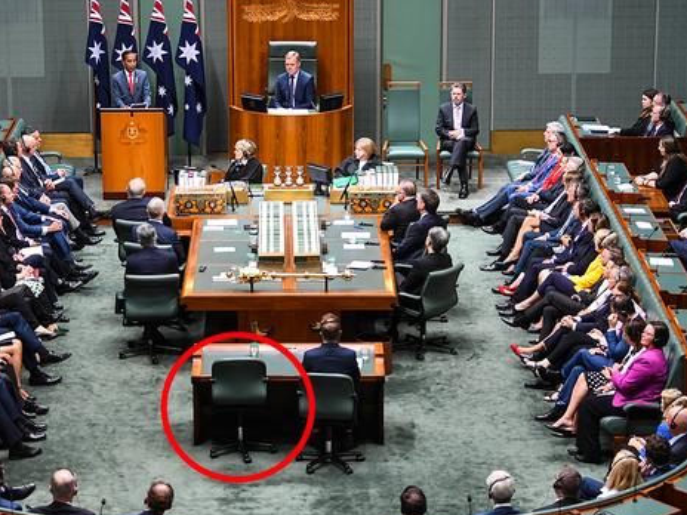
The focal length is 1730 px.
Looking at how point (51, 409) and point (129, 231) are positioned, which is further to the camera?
point (129, 231)

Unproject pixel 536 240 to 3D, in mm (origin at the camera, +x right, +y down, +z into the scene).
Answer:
(1805, -159, 16282)

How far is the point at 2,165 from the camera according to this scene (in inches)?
688

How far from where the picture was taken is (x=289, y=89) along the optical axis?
1968 centimetres

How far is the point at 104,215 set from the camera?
18.8 m

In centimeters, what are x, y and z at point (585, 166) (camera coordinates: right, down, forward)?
(242, -91, 1744)

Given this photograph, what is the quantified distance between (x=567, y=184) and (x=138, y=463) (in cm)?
581

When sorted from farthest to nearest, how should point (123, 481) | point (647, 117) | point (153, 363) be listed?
point (647, 117), point (153, 363), point (123, 481)

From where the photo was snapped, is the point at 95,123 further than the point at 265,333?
Yes

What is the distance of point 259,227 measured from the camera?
50.7 ft

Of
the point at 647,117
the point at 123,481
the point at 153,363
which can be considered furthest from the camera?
the point at 647,117

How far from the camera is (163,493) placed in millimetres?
9972

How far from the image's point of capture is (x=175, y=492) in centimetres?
1195

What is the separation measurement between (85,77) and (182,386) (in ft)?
28.0

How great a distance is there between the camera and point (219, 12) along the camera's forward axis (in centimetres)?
2153

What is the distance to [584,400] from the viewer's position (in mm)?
12558

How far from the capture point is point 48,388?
14034 mm

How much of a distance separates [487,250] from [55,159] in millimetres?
6023

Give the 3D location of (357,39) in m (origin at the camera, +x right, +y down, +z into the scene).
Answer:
(0.17, -2.72, 21.60)

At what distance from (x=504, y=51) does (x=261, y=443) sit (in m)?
10.1

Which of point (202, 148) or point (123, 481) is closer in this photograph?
point (123, 481)

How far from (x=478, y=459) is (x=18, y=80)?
11.0 m

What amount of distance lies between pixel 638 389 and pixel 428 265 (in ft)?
9.64
